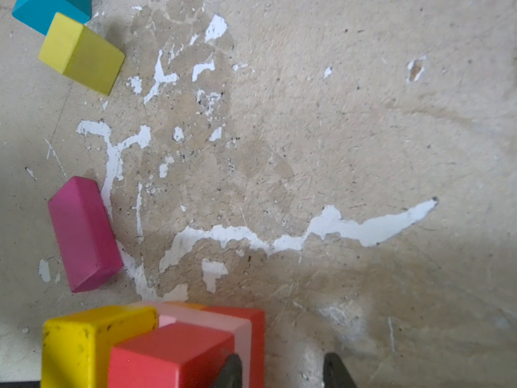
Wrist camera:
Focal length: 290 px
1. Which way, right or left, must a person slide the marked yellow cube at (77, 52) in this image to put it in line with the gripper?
right
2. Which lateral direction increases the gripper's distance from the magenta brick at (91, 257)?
right
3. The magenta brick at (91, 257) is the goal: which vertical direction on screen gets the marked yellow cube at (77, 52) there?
down
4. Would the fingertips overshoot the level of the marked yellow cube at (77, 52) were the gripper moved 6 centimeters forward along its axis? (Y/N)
N.
